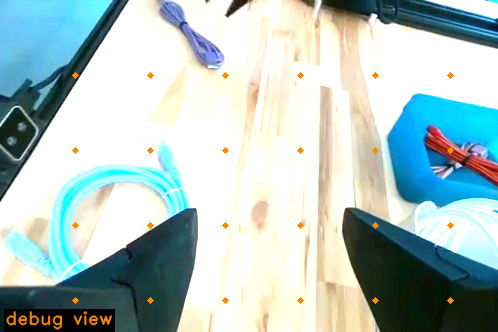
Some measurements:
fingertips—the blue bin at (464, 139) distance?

Around 43.1 centimetres

